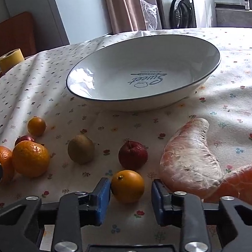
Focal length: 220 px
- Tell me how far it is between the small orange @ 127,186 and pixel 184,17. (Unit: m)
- 2.030 m
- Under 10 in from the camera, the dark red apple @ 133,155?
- Yes
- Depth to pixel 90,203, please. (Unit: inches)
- 3.9 in
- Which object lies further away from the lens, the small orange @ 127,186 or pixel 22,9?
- Pixel 22,9
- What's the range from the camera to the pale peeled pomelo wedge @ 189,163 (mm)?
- 151 mm
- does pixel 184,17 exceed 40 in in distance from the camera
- Yes
